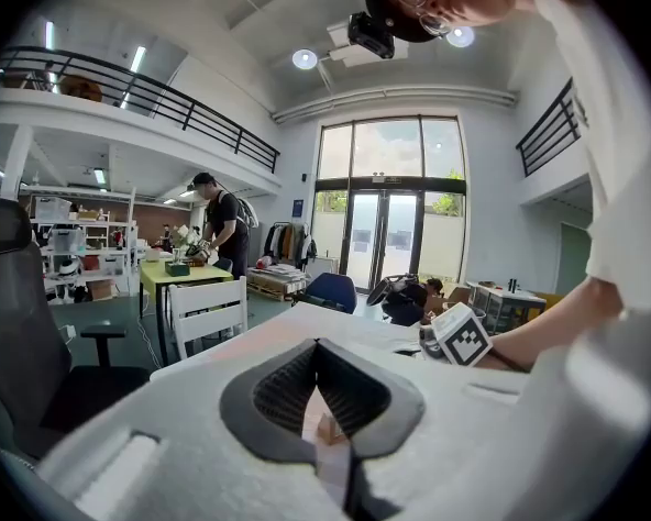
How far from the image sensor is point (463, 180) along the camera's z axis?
271.5 cm

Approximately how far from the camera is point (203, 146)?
2.165m

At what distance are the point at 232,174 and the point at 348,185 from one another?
259.8cm

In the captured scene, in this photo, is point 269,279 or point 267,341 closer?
point 267,341

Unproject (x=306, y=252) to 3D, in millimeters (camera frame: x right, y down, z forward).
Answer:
(-417, -181, 3573)

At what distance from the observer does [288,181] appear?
161.38 inches

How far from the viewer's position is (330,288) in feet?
4.402

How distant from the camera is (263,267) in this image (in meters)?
3.227

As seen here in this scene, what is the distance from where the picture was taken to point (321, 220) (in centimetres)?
415.0

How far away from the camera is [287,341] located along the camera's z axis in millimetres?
490

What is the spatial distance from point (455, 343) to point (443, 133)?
15.612 ft

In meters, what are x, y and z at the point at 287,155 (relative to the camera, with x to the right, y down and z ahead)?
(-1.035, -2.943, 4.107)

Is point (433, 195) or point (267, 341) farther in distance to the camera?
point (433, 195)

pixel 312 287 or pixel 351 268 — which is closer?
pixel 312 287

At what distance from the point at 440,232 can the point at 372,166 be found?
2.127 meters

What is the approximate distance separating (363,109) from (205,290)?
487.6cm

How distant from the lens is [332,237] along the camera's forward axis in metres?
4.047
